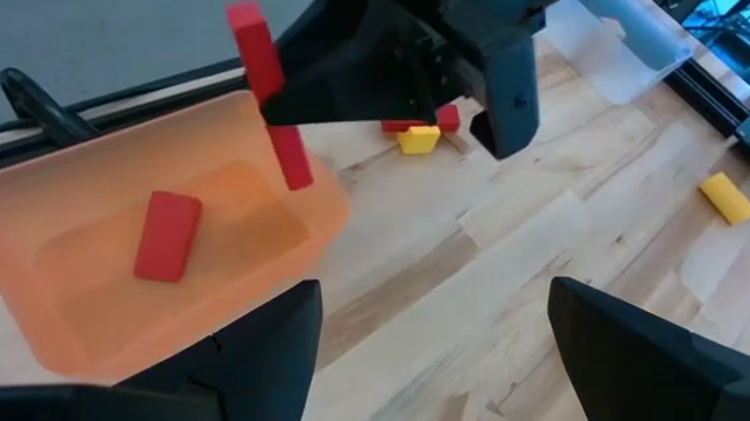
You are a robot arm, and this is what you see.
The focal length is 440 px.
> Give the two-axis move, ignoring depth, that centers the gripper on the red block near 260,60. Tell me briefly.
Adjust 72 mm to the left and 56 mm up.
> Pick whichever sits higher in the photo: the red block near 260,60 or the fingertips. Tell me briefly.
In the photo, the red block near 260,60 appears higher than the fingertips.
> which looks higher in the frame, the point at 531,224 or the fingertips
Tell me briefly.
In the frame, the point at 531,224 appears higher than the fingertips.
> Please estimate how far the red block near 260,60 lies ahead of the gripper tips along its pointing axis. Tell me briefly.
The red block near 260,60 is 116 mm ahead.
